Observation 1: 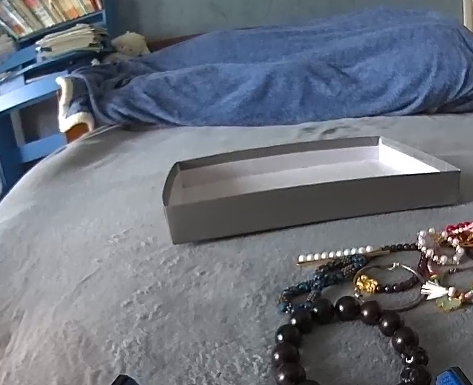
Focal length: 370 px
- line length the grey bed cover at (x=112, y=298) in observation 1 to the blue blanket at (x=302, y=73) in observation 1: 93.8 cm
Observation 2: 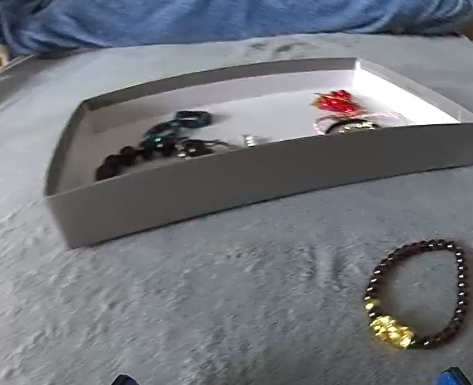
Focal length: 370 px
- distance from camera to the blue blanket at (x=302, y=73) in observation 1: 103.9 cm
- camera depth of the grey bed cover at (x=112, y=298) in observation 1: 25.6 cm
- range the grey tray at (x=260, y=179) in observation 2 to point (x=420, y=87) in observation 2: 20.0 cm
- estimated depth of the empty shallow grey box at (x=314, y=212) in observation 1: 31.7 cm
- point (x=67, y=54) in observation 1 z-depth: 122.6 cm
